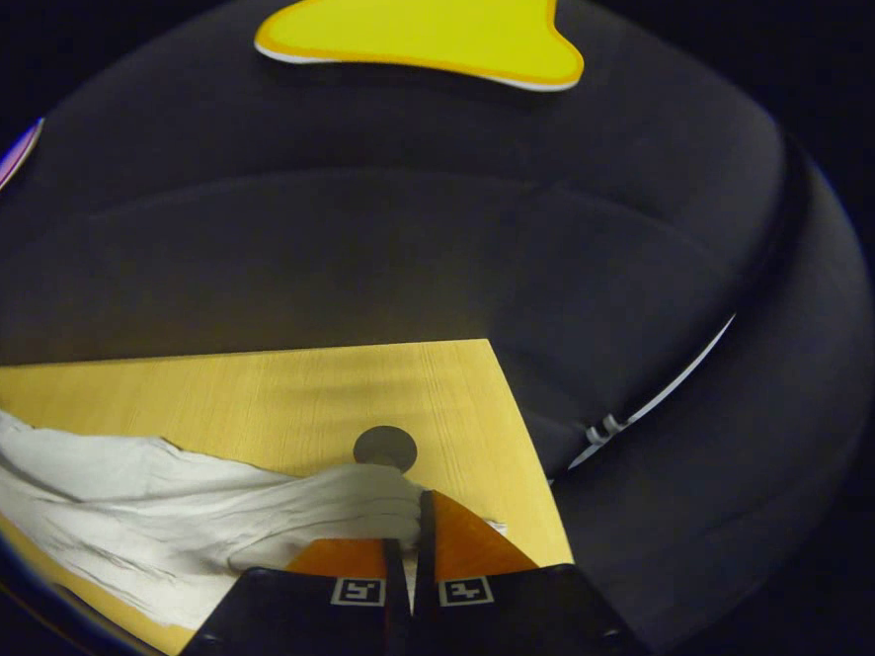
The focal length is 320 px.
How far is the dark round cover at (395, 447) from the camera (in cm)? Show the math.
True span: about 5.8 cm
Opposite edges: (355, 440), (417, 452)
Span in the image = sqrt((417 - 355)^2 + (452 - 440)^2) = 63 px
Depth = focal length * true span / span in the image = 320 * 5.8 / 63 = 29.5 cm
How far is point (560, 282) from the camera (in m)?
0.262
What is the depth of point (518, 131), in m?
0.129
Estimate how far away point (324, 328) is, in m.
0.306
